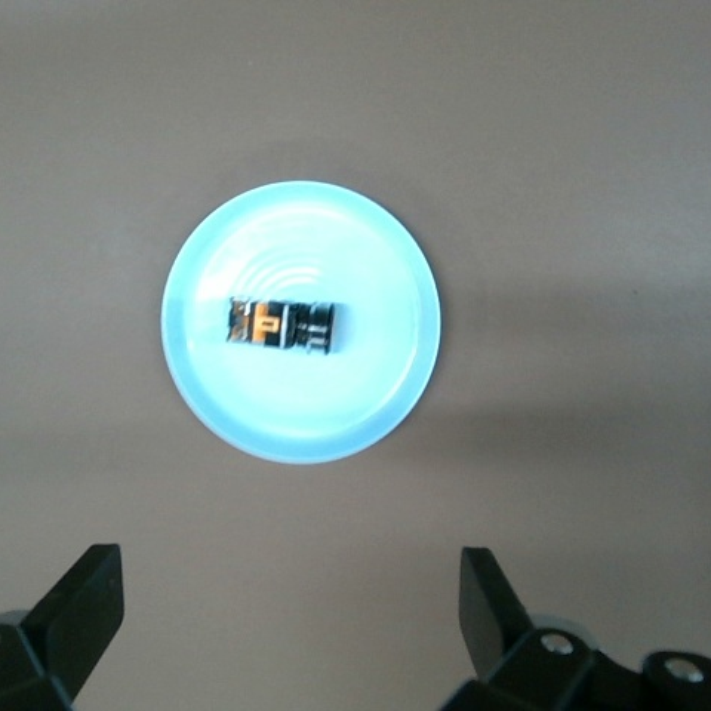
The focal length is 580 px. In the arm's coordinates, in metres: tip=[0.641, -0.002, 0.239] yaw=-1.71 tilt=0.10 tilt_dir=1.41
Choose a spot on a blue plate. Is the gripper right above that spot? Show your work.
Blue plate: at (308, 243)
Spot straight below the gripper: (346, 423)
Gap right in the image: about -0.022 m
Gap up in the image: about 0.122 m
Image right, in the arm's axes = (cos(yaw), sin(yaw)) = (cos(-1.71), sin(-1.71)) = (-0.139, -0.990)
Image up, in the arm's axes = (-sin(yaw), cos(yaw)) = (0.990, -0.139)
Move = gap right * image right + gap up * image up = -0.022 * (-0.139, -0.990) + 0.122 * (0.990, -0.139) = (0.124, 0.005) m
Target = tip + move = (0.641, -0.002) + (0.124, 0.005) = (0.765, 0.003) m
Distance to move = sqrt(0.124^2 + 0.005^2) = 0.124 m
Lined up (within 0.02 m)? 0.124 >= 0.02, so no
